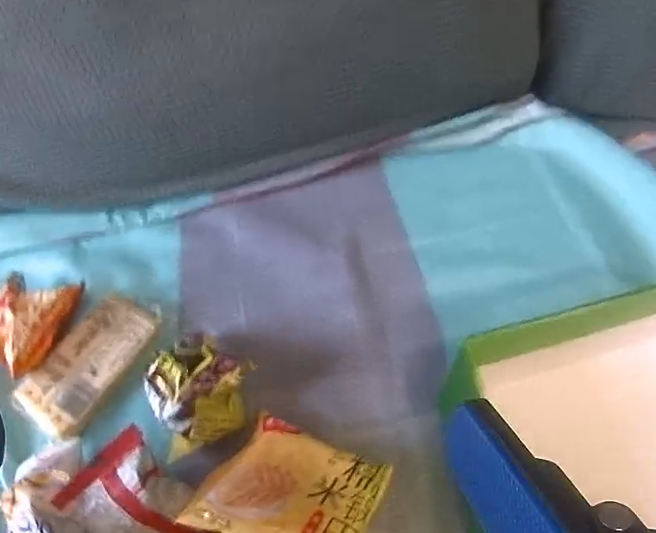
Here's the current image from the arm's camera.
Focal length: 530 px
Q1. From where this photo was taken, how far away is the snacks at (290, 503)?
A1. The camera is 23.2 cm from the snacks at (290, 503).

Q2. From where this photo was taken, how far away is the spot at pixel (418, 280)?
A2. The camera is 34.6 cm from the spot at pixel (418, 280).

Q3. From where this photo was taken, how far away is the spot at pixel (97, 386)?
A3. The camera is 29.4 cm from the spot at pixel (97, 386).

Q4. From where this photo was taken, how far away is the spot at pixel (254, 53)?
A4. The camera is 33.5 cm from the spot at pixel (254, 53).

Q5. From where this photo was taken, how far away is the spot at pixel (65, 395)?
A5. The camera is 28.9 cm from the spot at pixel (65, 395).

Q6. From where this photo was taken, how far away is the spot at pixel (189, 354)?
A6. The camera is 26.8 cm from the spot at pixel (189, 354).

